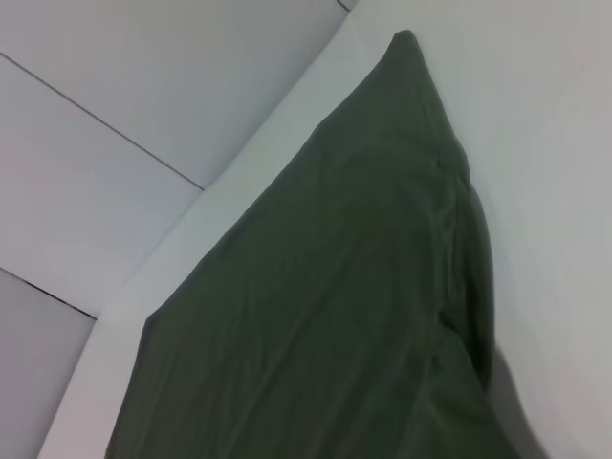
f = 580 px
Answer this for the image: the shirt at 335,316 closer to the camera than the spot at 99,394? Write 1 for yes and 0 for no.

1

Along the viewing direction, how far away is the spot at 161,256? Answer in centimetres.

The camera is 105.3 centimetres from the spot at 161,256.

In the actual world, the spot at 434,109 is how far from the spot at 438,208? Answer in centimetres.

Estimated: 12.0 centimetres.

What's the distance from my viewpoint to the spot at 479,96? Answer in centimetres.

Around 41.5 centimetres.

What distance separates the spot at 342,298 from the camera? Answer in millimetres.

Roughly 405 millimetres from the viewpoint.

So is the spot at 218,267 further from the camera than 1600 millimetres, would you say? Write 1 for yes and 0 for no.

0

